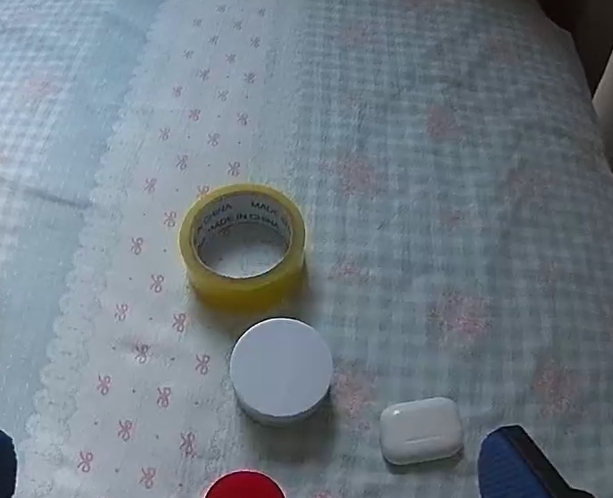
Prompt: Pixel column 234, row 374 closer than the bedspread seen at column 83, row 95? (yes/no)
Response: yes

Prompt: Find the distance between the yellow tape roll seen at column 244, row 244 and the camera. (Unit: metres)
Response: Close to 0.450 m.

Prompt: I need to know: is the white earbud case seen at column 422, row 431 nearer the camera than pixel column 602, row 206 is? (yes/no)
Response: yes

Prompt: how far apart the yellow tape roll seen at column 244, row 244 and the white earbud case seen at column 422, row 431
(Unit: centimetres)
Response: 20.6 cm or so.

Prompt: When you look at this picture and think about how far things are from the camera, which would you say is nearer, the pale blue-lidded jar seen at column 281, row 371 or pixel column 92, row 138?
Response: Pretty sure it's the pale blue-lidded jar seen at column 281, row 371.

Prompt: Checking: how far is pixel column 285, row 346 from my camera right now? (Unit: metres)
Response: 0.364 m or so.

